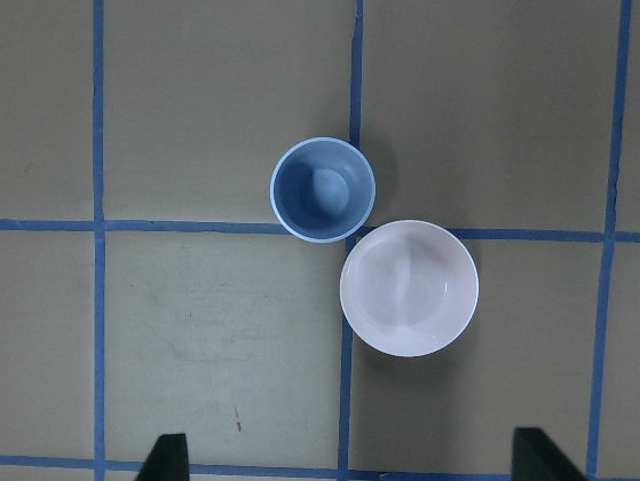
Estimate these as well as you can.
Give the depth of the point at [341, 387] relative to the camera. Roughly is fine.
~51cm
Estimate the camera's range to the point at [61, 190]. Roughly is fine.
~50cm
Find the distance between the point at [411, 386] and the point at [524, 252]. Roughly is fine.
~17cm
